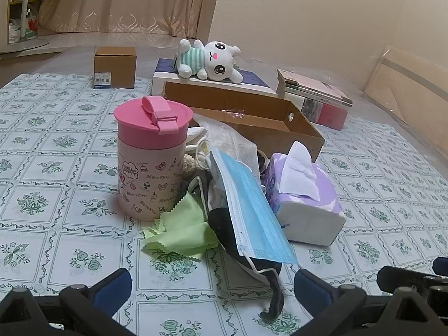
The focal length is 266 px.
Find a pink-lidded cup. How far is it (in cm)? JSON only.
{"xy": [149, 160], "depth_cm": 28.4}
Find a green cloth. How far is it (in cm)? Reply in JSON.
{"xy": [180, 231], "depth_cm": 30.2}
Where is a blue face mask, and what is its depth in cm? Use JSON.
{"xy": [252, 209], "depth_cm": 28.5}
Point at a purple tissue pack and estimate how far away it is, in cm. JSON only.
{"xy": [305, 195], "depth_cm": 32.3}
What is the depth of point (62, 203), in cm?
32.2
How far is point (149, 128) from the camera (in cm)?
25.4
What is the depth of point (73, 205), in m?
0.324
